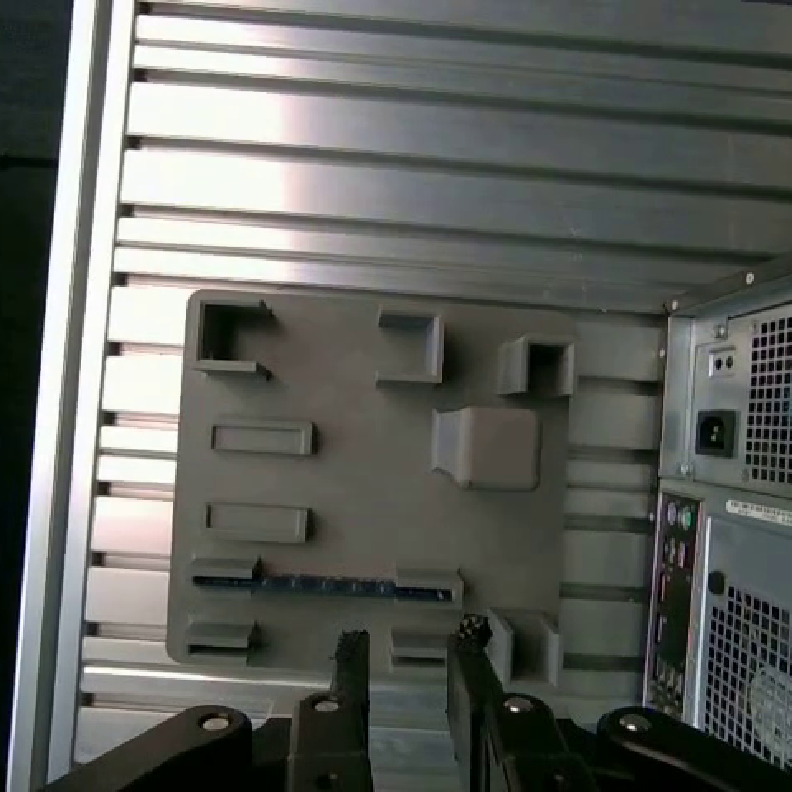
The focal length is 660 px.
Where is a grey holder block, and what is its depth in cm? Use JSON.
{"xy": [487, 446], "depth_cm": 22.8}
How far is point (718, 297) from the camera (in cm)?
31.7
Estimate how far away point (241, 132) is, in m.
0.38
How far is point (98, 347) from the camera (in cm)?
37.1
